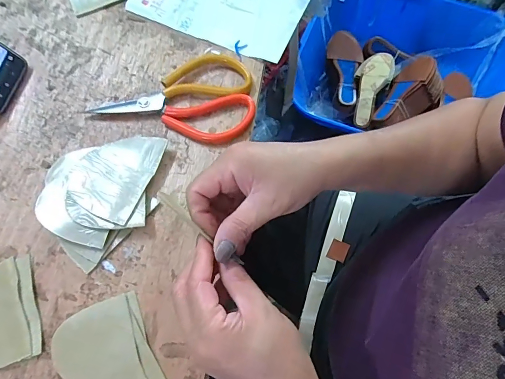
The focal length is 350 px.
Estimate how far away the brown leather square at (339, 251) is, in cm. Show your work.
Edge pixels: (343, 241), (334, 260)
Real size ≈ 2.9 cm
Size in pixels = sqrt((343 - 334)^2 + (260 - 241)^2) = 21 px
Distance from the camera = focal length * real size / size in pixels = 350 * 2.9 / 21 = 48.3 cm
